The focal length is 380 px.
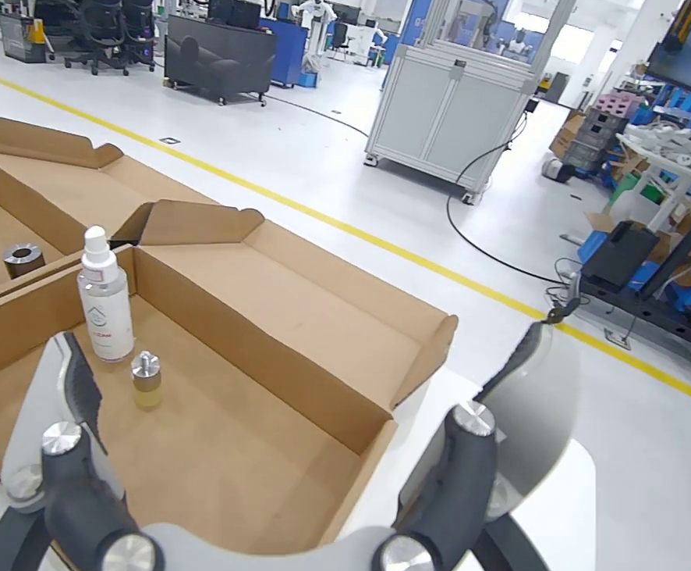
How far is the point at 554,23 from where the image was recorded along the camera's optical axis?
2498 mm

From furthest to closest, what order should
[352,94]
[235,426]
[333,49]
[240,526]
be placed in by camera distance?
[333,49]
[352,94]
[235,426]
[240,526]

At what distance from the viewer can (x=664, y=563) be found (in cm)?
104.2

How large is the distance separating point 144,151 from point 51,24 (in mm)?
2759

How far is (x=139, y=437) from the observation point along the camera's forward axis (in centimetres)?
28.9

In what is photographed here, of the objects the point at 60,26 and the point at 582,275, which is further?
the point at 60,26

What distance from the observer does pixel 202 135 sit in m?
2.693

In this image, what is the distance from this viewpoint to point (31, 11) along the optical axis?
317.9 cm

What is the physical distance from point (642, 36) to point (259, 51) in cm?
480.4

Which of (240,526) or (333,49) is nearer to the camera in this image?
(240,526)

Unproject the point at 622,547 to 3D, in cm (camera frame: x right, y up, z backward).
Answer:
(77.7, -72.8, -104.8)

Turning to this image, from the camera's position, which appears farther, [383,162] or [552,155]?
[552,155]

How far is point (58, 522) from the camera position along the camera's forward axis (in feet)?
0.188

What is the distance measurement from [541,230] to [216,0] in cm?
335.1

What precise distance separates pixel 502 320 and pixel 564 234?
1578mm

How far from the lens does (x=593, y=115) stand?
4.165 m

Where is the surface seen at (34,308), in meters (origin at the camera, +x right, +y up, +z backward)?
(-0.290, -0.020, -0.303)

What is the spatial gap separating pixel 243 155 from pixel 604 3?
5.618m

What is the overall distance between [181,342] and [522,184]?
4023 millimetres

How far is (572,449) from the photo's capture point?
43.4 cm

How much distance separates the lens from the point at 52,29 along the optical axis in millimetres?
3335

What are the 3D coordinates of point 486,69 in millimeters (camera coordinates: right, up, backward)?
(898, 1398, -2601)

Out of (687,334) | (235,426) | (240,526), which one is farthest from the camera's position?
(687,334)
